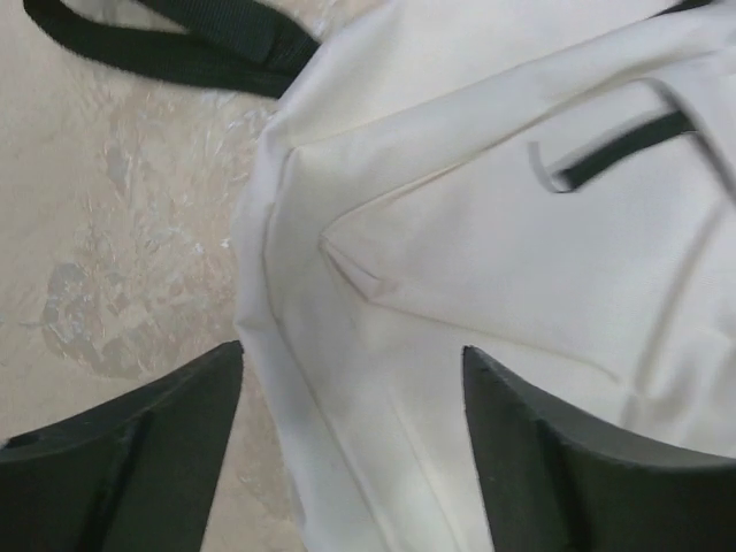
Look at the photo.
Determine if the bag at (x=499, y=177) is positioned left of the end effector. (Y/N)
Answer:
N.
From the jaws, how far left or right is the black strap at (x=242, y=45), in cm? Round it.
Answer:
5 centimetres left or so.
